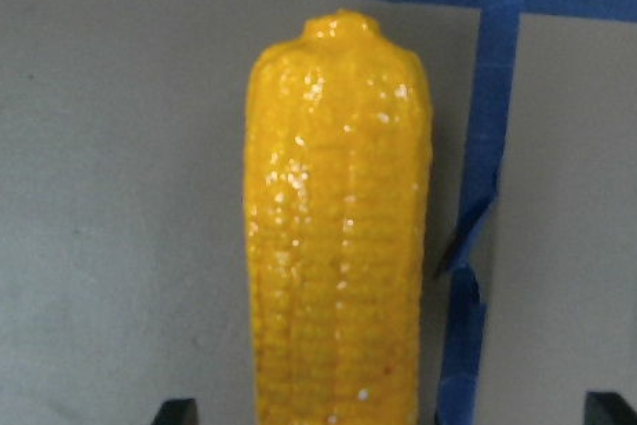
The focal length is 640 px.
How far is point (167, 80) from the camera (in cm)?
16.5
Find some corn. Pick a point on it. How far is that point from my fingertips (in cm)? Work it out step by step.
Where the fingertips would meet: pixel (387, 416), depth ≈ 16.0 cm
Corn: pixel (338, 146), depth ≈ 12.5 cm
Ahead = object depth - fingertip depth = 12.5 - 16.0 = -3.5 cm
Right of the fingertips ≈ -1.2 cm
Down from the fingertips ≈ -6.6 cm
Total distance = √(ahead² + right² + down²) = √((-3.5)² + (-1.2)² + (-6.6)²) = 7.6 cm
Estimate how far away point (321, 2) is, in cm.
16.1
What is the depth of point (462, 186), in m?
0.17
